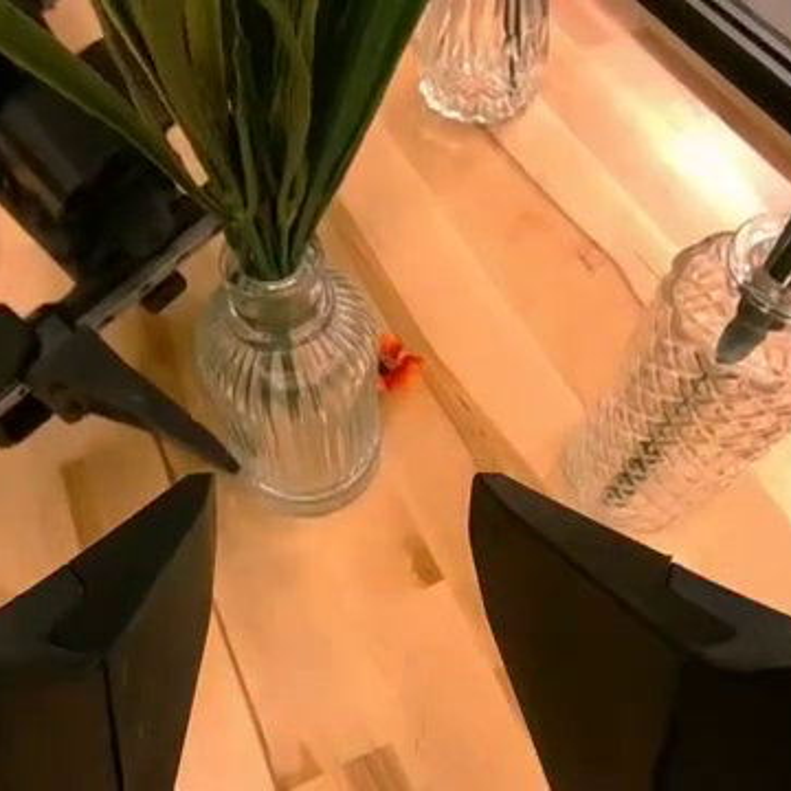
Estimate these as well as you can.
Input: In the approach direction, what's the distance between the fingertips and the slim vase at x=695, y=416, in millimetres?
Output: 92 mm.
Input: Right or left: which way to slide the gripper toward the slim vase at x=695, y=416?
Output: Right.
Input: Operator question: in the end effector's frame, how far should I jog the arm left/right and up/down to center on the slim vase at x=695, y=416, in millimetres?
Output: Right by 105 mm, then down by 22 mm.
